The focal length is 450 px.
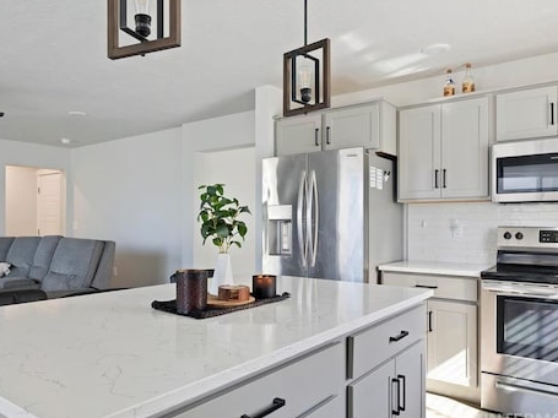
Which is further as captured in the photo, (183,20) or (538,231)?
(538,231)

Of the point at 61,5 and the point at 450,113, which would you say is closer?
the point at 61,5

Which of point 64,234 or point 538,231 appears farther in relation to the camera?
point 64,234

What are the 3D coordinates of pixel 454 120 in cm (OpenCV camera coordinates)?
(127, -64, 344)

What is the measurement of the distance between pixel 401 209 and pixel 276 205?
3.53ft

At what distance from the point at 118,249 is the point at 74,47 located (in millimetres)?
4001

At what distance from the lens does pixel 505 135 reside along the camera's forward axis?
3240mm

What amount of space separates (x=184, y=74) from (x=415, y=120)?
1.89 meters

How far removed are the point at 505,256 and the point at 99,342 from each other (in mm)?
3084

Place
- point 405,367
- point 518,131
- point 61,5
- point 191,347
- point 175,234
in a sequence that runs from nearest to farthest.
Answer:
point 191,347, point 405,367, point 61,5, point 518,131, point 175,234

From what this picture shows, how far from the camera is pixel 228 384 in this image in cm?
95

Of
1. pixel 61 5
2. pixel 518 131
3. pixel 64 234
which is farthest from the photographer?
pixel 64 234

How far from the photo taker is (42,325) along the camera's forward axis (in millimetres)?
1267

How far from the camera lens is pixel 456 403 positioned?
310 centimetres

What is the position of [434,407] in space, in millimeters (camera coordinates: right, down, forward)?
(1022, 1315, 3022)

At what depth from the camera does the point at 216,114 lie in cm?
511

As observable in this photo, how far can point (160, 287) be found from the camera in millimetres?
2033

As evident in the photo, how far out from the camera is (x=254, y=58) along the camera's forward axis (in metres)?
3.39

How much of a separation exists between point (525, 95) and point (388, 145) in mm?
931

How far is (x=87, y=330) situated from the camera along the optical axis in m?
1.22

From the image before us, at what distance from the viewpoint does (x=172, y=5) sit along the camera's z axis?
130cm

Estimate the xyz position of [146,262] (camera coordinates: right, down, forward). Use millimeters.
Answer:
(-1859, 757, 6161)

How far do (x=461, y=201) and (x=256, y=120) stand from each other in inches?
71.1
